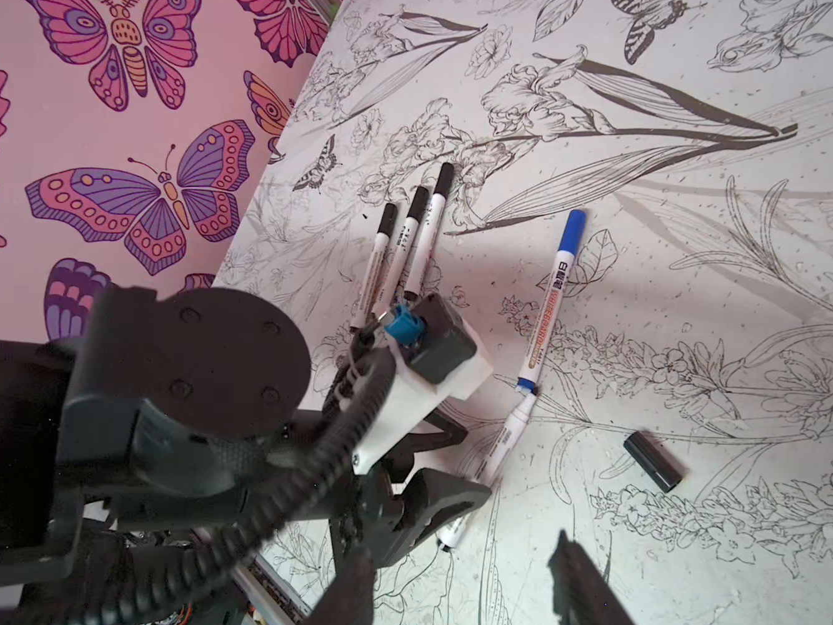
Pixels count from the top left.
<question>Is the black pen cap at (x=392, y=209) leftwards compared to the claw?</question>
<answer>Yes</answer>
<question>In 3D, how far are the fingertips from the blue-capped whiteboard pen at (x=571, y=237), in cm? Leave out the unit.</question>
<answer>27.3</answer>
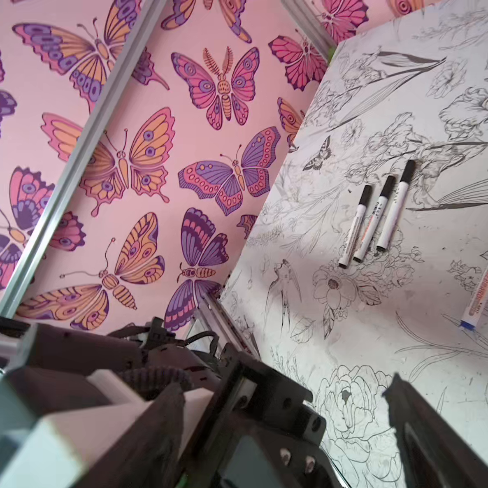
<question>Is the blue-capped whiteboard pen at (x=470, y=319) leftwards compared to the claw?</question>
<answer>No</answer>
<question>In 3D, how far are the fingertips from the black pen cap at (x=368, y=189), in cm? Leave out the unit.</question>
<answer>41.3</answer>
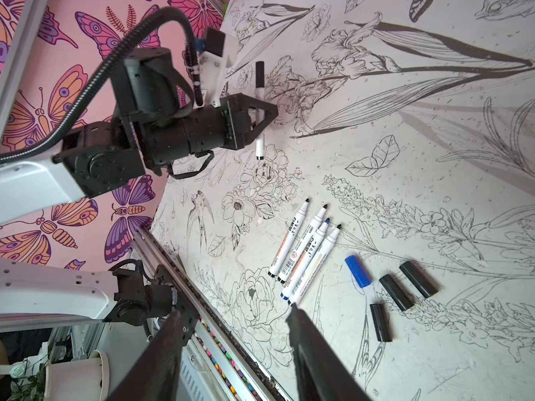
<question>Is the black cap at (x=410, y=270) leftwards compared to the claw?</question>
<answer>No</answer>
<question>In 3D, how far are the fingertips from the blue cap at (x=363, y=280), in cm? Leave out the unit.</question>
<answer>22.9</answer>
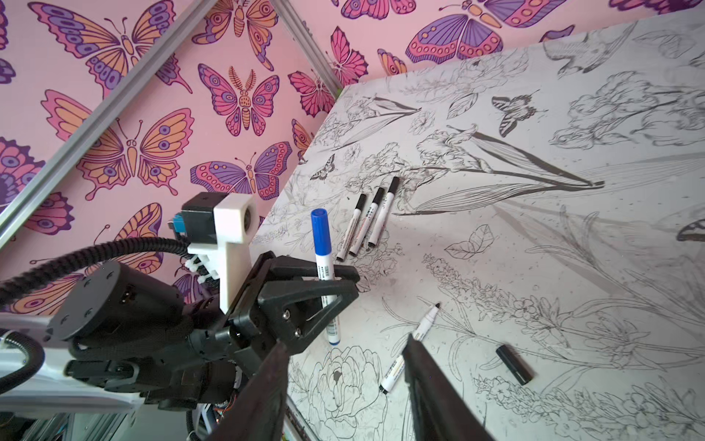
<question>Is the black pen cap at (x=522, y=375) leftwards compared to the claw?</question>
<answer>No</answer>
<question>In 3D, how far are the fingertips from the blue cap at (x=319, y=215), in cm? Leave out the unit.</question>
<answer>10.7</answer>
